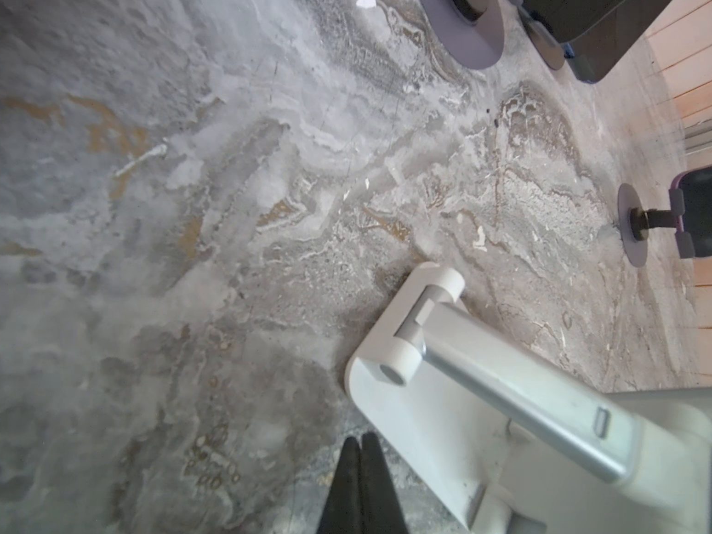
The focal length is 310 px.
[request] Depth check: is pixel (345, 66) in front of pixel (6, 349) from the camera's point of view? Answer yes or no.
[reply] No.
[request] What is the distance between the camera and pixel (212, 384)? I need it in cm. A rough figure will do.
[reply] 9
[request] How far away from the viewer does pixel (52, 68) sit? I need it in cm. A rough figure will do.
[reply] 8
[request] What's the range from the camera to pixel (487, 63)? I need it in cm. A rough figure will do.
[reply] 19
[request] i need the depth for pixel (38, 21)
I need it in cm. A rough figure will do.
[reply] 8
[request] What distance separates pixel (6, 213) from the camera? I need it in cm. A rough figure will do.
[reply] 7
